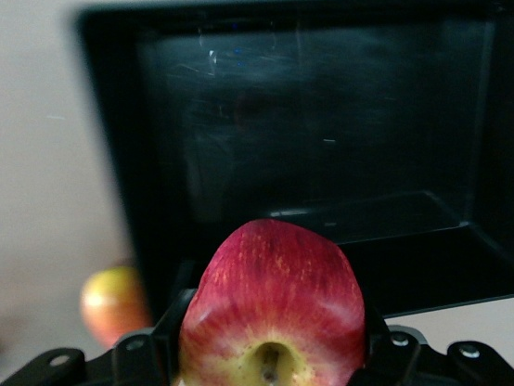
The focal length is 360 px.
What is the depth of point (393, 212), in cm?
37.0
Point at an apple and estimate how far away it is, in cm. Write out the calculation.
Location: (271, 298)
Endpoints: (189, 302), (364, 302)
Span in the image = 364 - 189 = 175 px
Physical span ≈ 6.1 cm
Depth = focal length × physical span / span in the image = 360 × 6.1 / 175 = 12.5 cm
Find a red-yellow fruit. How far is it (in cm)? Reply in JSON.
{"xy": [111, 302], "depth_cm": 30.6}
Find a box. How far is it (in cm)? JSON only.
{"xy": [315, 126], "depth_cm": 32.7}
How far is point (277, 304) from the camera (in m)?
0.114
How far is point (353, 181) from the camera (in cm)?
35.2
